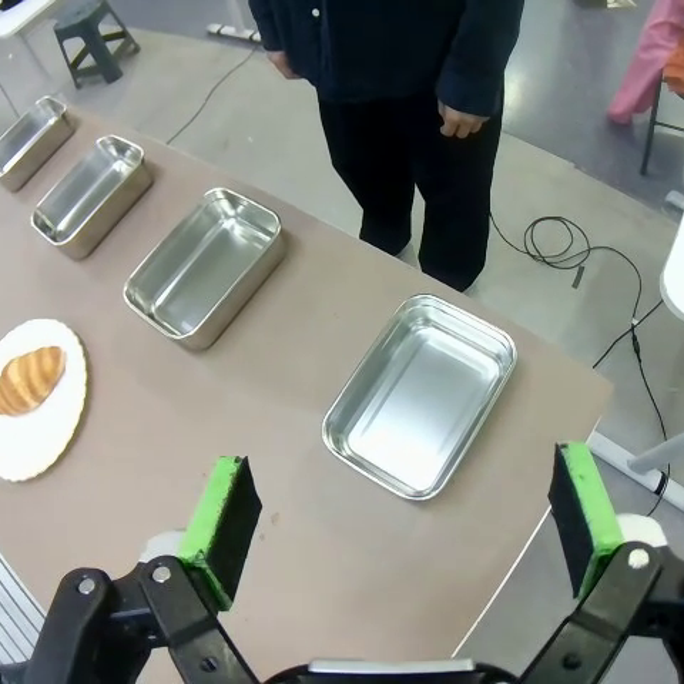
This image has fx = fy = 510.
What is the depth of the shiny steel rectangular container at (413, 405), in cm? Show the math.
Actual size ≈ 18.9 cm
Edge pixels: (369, 476), (472, 315)
Size in pixels = sqrt((472 - 369)^2 + (476 - 315)^2) = 191 px
Depth = focal length * actual size / size in pixels = 510 * 18.9 / 191 = 50.5 cm
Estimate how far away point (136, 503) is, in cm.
50.5
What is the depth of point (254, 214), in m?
0.595
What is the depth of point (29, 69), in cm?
229.6
